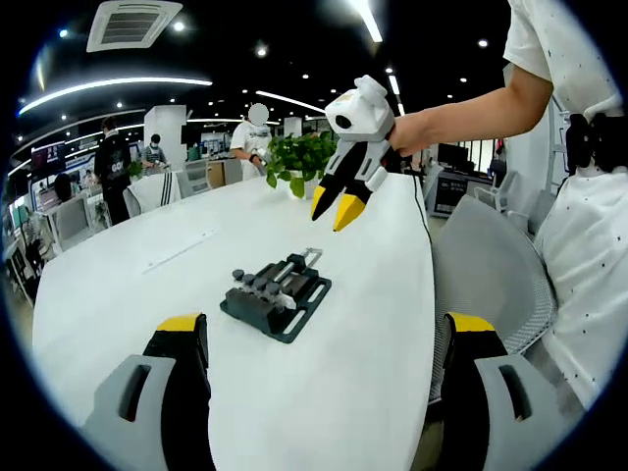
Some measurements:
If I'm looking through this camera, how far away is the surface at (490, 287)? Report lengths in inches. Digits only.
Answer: 9.0
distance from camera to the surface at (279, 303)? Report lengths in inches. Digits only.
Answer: 10.6
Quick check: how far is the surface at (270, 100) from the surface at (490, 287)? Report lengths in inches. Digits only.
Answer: 261.7
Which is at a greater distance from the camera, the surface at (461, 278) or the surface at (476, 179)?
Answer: surface at (476, 179)
